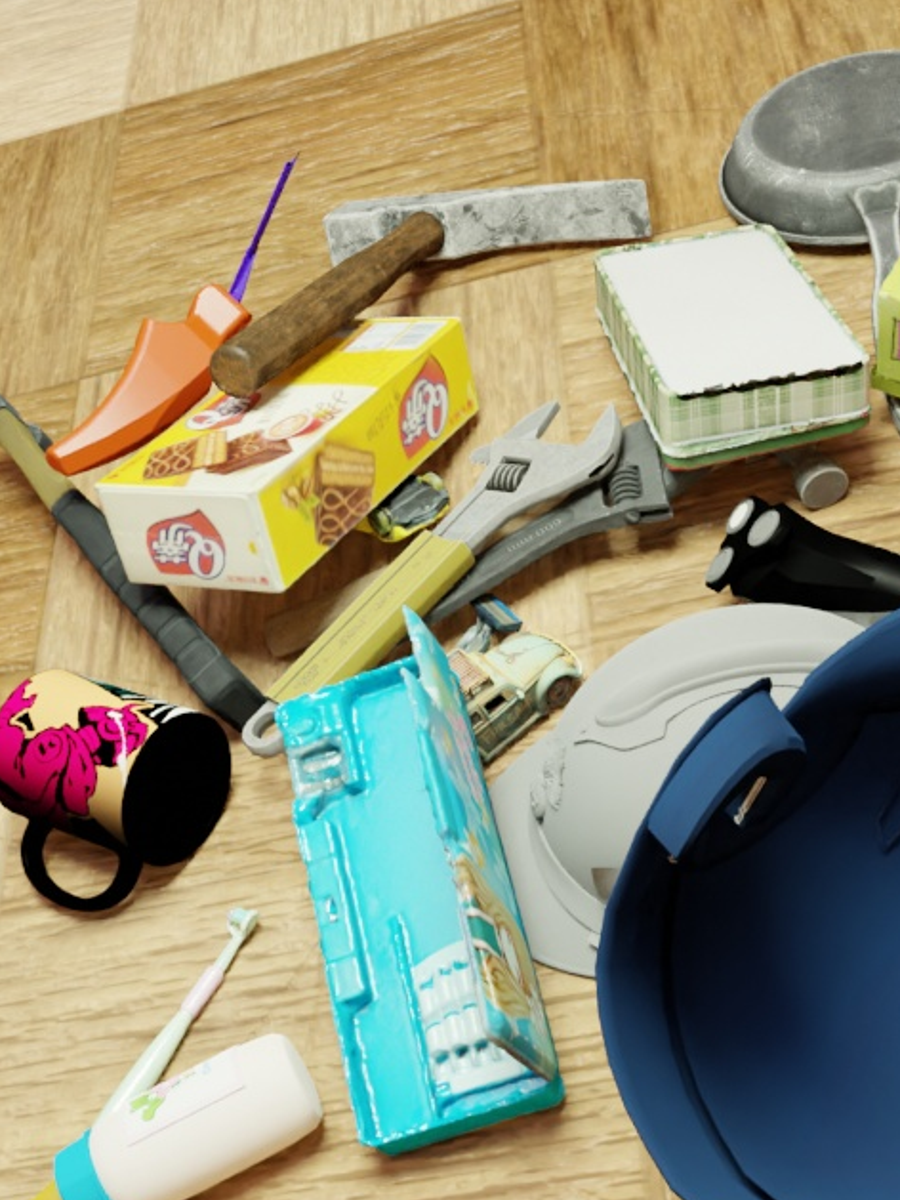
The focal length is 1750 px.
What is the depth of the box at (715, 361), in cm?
97.7
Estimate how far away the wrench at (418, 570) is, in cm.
93.7
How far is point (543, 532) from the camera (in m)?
0.940
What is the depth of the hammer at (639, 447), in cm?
98.6
